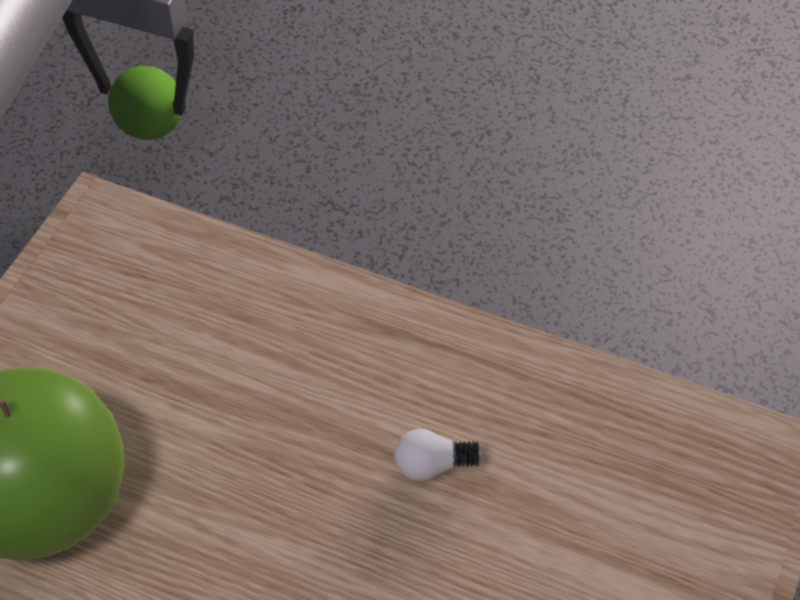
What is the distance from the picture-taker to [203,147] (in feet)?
5.413

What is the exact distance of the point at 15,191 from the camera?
1.604 meters

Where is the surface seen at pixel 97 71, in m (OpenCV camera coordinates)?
(-0.311, -0.235, 1.443)

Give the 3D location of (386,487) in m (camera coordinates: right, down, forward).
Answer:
(-0.006, 0.082, 0.609)

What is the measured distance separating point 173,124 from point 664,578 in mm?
993

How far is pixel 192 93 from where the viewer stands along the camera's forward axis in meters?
1.704

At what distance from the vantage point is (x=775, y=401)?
1445 millimetres

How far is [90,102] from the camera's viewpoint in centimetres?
169.2

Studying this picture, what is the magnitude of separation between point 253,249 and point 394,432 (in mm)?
126

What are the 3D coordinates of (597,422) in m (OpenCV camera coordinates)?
(0.089, 0.055, 0.631)

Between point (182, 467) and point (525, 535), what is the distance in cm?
15.2

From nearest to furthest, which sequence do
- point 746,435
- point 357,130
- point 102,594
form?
point 102,594, point 746,435, point 357,130

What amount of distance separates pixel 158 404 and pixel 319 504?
0.090m

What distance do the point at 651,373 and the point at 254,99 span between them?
1.126 m

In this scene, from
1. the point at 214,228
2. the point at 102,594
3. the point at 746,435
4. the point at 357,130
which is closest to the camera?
the point at 102,594

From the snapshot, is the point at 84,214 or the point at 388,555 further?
the point at 84,214

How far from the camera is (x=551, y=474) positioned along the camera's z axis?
24.19 inches

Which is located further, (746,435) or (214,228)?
(214,228)

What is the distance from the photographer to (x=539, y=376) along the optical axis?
646 mm

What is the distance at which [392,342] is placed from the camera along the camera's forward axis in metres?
0.656

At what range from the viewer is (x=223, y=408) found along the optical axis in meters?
0.633

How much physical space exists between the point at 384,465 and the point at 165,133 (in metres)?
0.921
